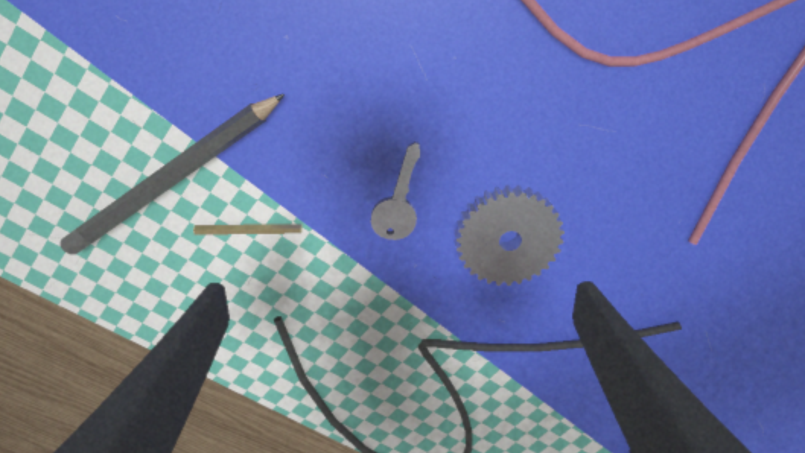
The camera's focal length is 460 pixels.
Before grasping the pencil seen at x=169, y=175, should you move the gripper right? nope
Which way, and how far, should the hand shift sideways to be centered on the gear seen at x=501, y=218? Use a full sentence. The sideways correction needed to align the end effector with the gear seen at x=501, y=218 is 5.1cm to the right.
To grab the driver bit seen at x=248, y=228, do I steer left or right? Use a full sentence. The lateral correction needed for the driver bit seen at x=248, y=228 is to the left.
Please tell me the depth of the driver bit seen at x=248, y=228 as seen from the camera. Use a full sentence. The distance from the camera to the driver bit seen at x=248, y=228 is 23.7cm.
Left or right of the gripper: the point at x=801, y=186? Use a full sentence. Measured against the claw, the point at x=801, y=186 lies right.
